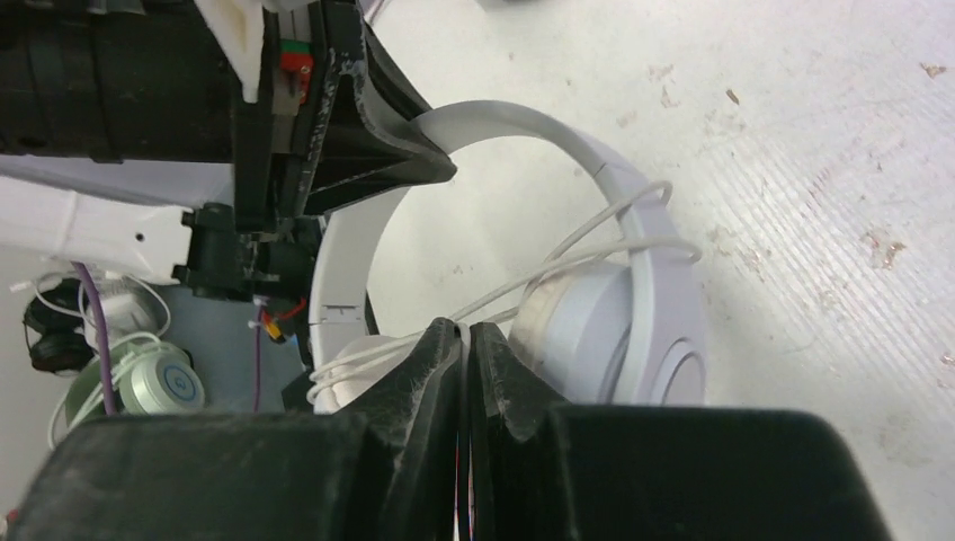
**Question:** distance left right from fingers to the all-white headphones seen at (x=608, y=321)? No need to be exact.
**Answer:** 4 centimetres to the right.

